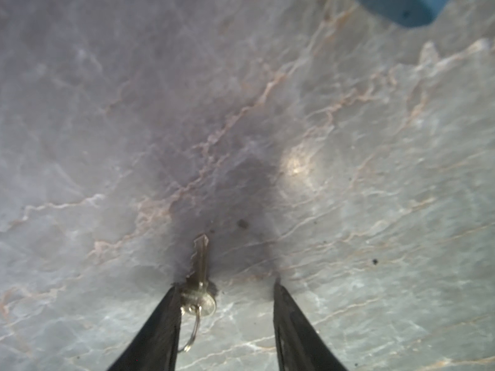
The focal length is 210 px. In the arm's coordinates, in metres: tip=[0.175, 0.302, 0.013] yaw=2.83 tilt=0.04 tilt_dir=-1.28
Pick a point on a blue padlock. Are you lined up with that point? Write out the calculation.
Blue padlock: pixel (411, 13)
Going straight down, the gripper lands at: (225, 290)
Error right in the picture ≈ 0.043 m
Error up in the picture ≈ 0.097 m
Picture right, in the arm's axes = (cos(yaw), sin(yaw)) = (cos(2.83), sin(2.83)) = (-0.952, 0.307)
Picture up, in the arm's axes = (-sin(yaw), cos(yaw)) = (-0.307, -0.952)
Move = error right · picture right + error up · picture up = 0.043 · (-0.952, 0.307) + 0.097 · (-0.307, -0.952) = (-0.071, -0.079) m
New position = tip + move = (0.175, 0.302) + (-0.071, -0.079) = (0.104, 0.223) m
Distance to move = √((-0.071)² + (-0.079)²) = 0.106 m
Lined up (within 0.02 m)? 0.106 ≥ 0.02, so no
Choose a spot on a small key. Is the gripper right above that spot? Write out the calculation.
Small key: pixel (196, 295)
Going straight down, the gripper lands at: (225, 290)
Error right in the picture ≈ -0.014 m
Error up in the picture ≈ -0.001 m
Picture right, in the arm's axes = (cos(yaw), sin(yaw)) = (cos(2.83), sin(2.83)) = (-0.952, 0.307)
Picture up, in the arm's axes = (-sin(yaw), cos(yaw)) = (-0.307, -0.952)
Move = error right · picture right + error up · picture up = -0.014 · (-0.952, 0.307) + (-0.001) · (-0.307, -0.952) = (0.014, -0.003) m
New position = tip + move = (0.175, 0.302) + (0.014, -0.003) = (0.189, 0.299) m
Distance to move = √(0.014² + (-0.003)²) = 0.014 m
Lined up (within 0.02 m)? 0.014 < 0.02, so yes
